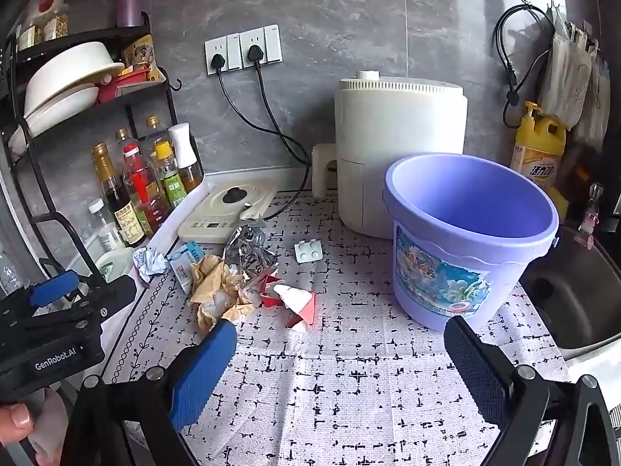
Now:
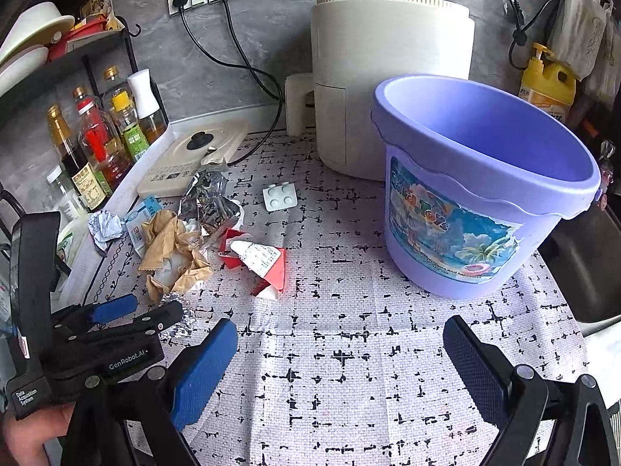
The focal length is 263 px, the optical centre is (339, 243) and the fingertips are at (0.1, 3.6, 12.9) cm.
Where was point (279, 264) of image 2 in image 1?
[310, 304]
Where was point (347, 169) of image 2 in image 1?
[363, 229]
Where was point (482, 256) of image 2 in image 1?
[463, 296]
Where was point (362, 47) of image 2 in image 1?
[376, 130]
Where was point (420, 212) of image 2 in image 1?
[416, 265]
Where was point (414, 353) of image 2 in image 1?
[414, 373]
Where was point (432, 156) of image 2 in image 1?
[422, 229]
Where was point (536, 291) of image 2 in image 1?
[519, 325]
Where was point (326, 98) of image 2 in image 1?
[347, 171]
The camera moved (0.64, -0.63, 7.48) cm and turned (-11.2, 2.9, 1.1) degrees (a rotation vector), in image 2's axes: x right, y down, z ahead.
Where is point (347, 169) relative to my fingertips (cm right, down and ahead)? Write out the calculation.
Match in image 1: (363, 229)
Lens distortion: small
Without the rotation = (363, 229) rotated by (11.2, -2.9, -1.1) degrees = (349, 176)
Disparity in y = 176 - 169 = 7 px, too small to triangulate
Estimated depth ~ 35.1 cm
Right of the camera ~ 1.2 cm
Down from the camera ~ -10.2 cm
From the fingertips = (right, down, depth) - fingertips = (1.2, -10.2, 35.1) - (0.1, 3.6, 12.9) = (1.1, -13.8, 22.2) cm
Between the fingers? no
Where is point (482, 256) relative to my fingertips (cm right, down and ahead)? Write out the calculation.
Match in image 1: (463, 296)
Lens distortion: large, but it has little effect on this depth
Without the rotation = (463, 296) rotated by (11.2, -2.9, -1.1) degrees = (445, 241)
Disparity in x = 445 - 482 = -37 px
Pixels from centre = 445 - 339 = 106 px
Depth = (focal length * move right - pixels from centre * move ahead) / disparity = (263 * 0.64 - 106 * 7.48) / (-37) = (168.32 - 792.88) / (-37) = -624.56 / (-37) = 16.9 cm
Right of the camera ~ 10.4 cm
Down from the camera ~ 0.9 cm
From the fingertips = (right, down, depth) - fingertips = (10.4, 0.9, 16.9) - (0.1, 3.6, 12.9) = (10.3, -2.7, 4.0) cm
Between the fingers? no
